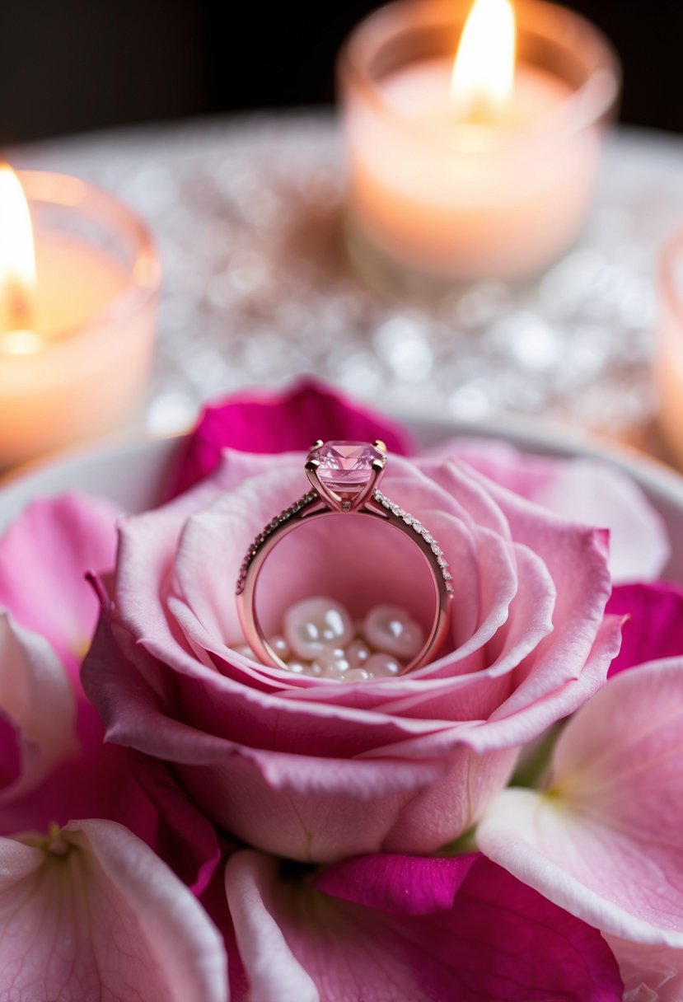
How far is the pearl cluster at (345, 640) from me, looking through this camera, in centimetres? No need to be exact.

about 20 cm

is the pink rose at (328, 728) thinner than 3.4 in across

yes

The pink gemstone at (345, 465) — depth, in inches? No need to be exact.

about 7 in

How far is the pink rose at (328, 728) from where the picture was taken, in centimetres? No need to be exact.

about 17 cm

